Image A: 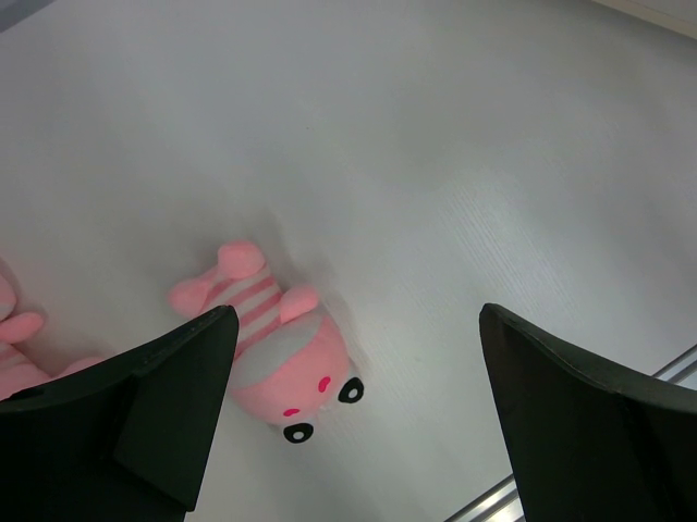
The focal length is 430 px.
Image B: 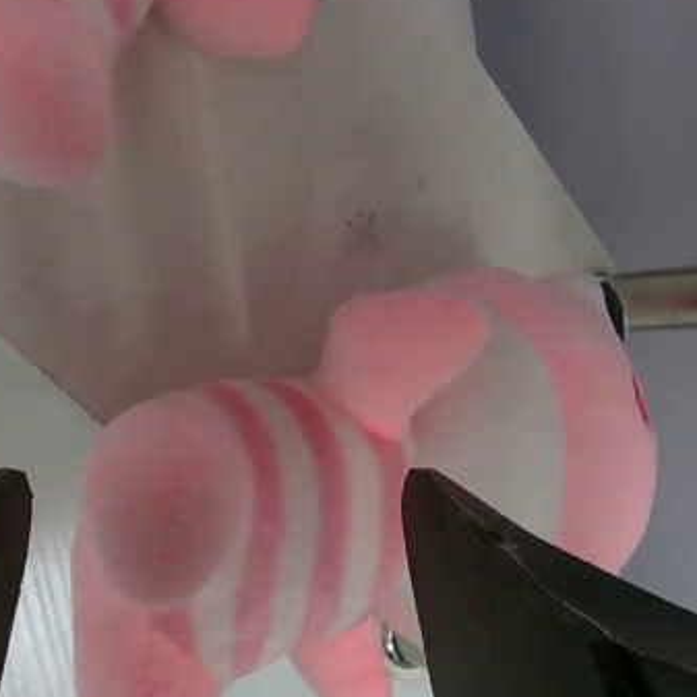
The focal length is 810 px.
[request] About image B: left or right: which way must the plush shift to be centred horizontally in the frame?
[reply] Right
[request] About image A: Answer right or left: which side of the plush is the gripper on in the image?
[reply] Right
